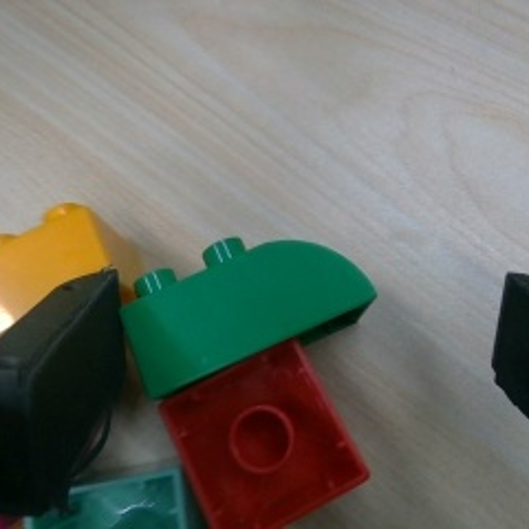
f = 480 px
How far does the green curved brick at 281,292 lie from the point of view of this shot, in mm? Roughly is fine. -> Somewhere near 96 millimeters.
Tell me the width of the green curved brick at 281,292 in the real world. Give it in mm. Roughly is fine. -> It measures about 22 millimeters.
What is the true length of the green curved brick at 281,292, not its size in pixels, in mm? Roughly is fine. -> I'd put the green curved brick at 281,292 at 46 millimeters.
